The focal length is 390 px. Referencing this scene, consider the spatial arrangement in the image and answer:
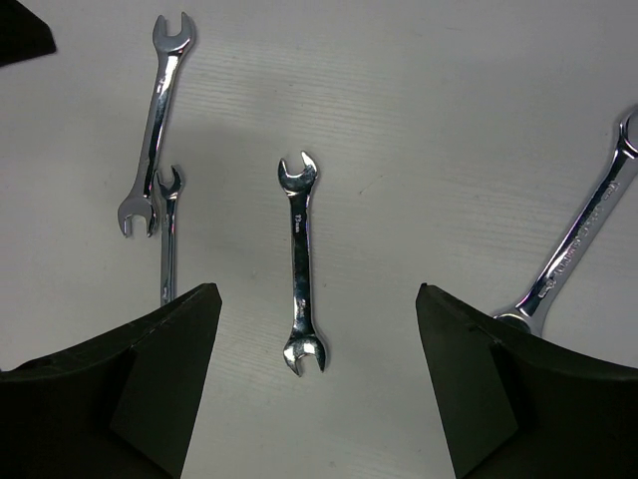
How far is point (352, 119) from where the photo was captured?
26.6cm

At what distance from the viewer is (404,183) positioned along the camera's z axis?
0.853ft

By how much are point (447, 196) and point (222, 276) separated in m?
0.17

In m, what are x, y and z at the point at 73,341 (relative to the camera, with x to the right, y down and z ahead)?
(-0.203, 0.087, 0.326)

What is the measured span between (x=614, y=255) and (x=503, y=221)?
6.6 centimetres

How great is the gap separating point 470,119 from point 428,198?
0.06m

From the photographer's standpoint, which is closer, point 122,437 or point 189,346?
point 122,437

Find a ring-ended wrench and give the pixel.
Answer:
(583, 235)

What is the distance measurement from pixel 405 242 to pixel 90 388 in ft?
0.72

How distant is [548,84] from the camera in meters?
0.24

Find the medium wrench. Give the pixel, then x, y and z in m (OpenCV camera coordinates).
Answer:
(300, 263), at (-0.010, 0.018, 0.277)

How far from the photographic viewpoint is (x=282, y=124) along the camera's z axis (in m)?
0.28

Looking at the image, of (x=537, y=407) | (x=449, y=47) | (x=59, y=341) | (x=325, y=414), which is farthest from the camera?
(x=59, y=341)

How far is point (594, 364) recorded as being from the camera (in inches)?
2.82

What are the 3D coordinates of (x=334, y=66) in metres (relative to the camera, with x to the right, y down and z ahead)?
(0.013, -0.117, 0.267)

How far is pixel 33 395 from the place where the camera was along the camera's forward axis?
0.179 feet

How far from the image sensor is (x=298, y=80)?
27.3 centimetres

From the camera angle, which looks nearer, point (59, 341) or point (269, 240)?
point (269, 240)

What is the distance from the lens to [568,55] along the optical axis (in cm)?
23.5
